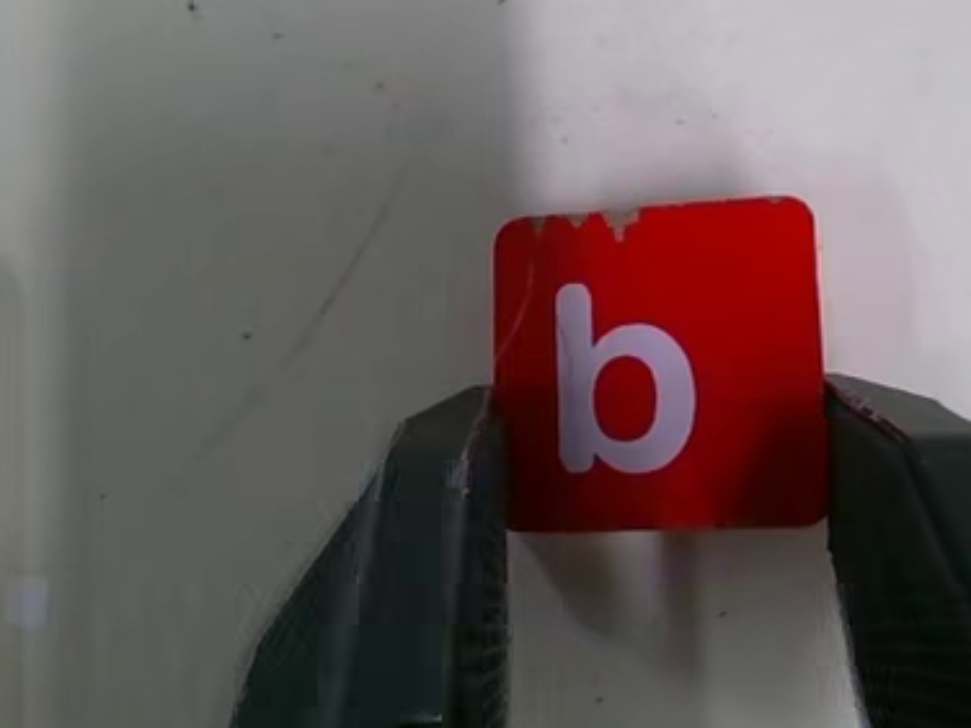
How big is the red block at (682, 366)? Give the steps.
Actual size ≈ 3.2 cm
Edges: (495, 377), (823, 359)
Size in the image = √((823 - 495)² + (377 - 359)²) = 328 px
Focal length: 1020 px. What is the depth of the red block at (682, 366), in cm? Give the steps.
Depth = focal length · actual size / size in the image = 1020 · 3.2 / 328 = 10.0 cm
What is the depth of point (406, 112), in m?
0.121
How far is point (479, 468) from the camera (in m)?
0.085
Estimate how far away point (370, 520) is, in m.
0.074
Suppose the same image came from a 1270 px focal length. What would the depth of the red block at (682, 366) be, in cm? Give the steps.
Depth = focal length · actual size / size in the image = 1270 · 3.2 / 328 = 12.4 cm
